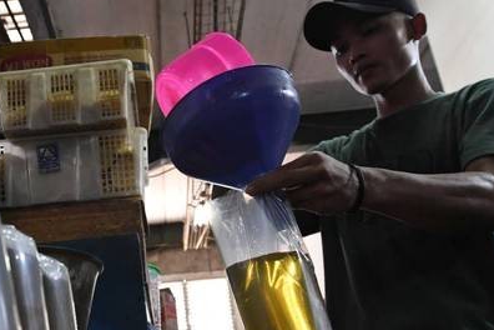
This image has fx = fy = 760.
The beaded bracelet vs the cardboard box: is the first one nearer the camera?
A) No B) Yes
B) Yes
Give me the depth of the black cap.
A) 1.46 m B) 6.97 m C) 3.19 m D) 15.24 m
A) 1.46 m
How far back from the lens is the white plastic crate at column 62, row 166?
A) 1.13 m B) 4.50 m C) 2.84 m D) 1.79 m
D) 1.79 m
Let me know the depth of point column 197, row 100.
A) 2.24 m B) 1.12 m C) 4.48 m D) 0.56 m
B) 1.12 m
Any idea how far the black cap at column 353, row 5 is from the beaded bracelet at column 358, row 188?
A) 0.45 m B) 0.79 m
A) 0.45 m
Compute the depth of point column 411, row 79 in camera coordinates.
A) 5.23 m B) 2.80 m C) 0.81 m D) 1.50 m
D) 1.50 m
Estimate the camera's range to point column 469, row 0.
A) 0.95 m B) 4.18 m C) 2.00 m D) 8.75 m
C) 2.00 m
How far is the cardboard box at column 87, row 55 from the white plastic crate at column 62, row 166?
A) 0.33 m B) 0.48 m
A) 0.33 m
